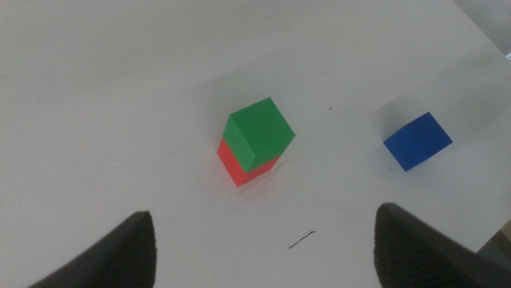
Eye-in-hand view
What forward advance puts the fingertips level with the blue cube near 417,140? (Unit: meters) Roughly 0.317 m
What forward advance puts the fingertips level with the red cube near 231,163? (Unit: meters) Roughly 0.268 m
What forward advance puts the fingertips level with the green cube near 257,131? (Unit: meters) Roughly 0.231 m
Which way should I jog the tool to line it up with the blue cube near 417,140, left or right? Right
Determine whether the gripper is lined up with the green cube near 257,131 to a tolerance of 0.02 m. No
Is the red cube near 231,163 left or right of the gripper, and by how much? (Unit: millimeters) Left 30 mm
